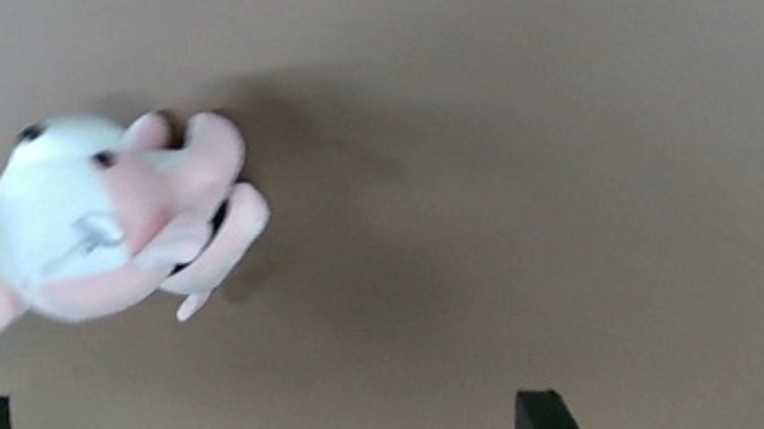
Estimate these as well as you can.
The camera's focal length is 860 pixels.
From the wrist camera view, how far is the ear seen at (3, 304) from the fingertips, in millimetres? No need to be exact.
390 mm
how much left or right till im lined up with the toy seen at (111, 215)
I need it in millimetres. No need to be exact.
left: 98 mm
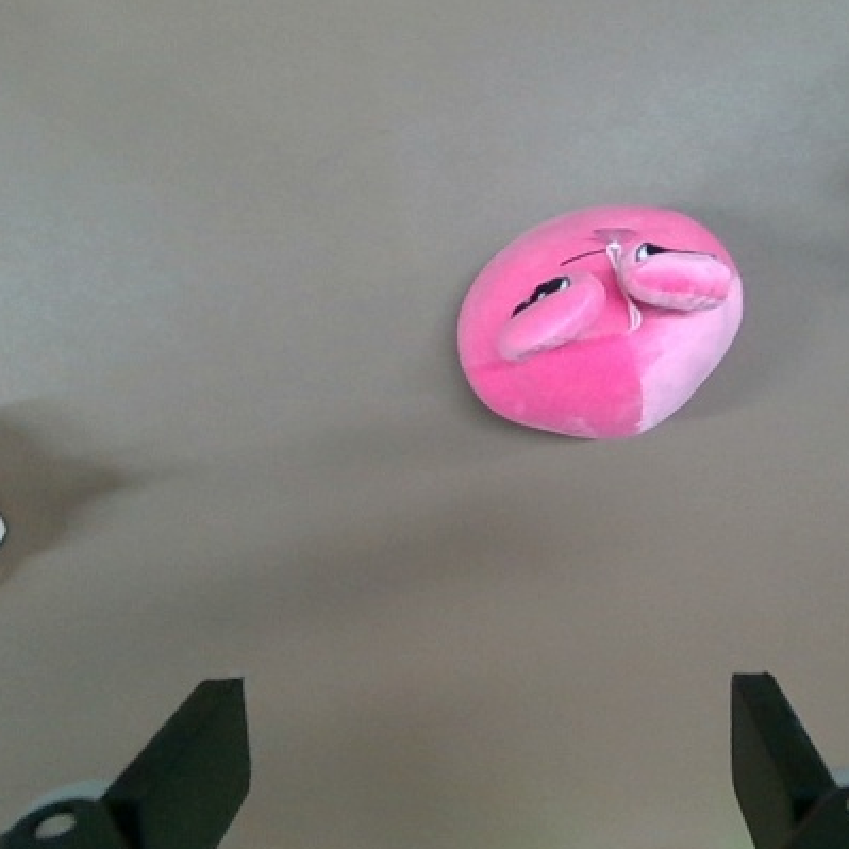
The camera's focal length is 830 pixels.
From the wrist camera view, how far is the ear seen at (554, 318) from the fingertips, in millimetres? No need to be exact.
269 mm
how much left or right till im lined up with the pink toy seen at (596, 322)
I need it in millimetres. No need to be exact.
right: 43 mm
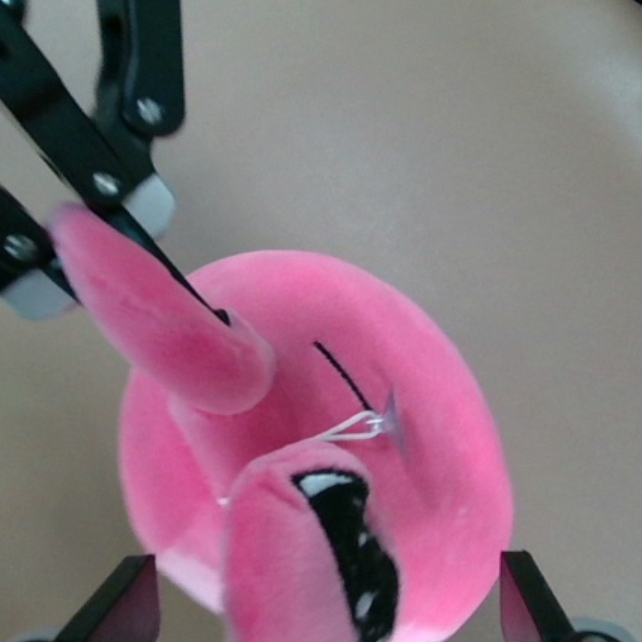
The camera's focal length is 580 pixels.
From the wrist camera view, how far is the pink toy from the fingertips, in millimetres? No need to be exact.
28 mm
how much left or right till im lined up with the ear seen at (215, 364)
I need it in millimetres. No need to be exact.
left: 35 mm
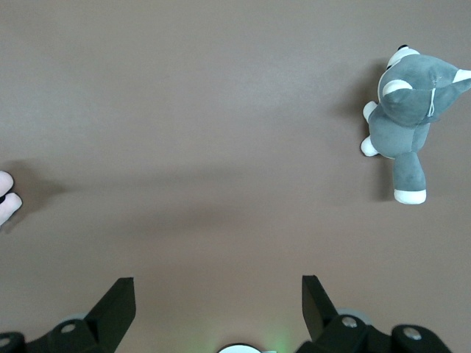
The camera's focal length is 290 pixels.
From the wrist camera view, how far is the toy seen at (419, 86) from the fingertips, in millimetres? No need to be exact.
442 mm
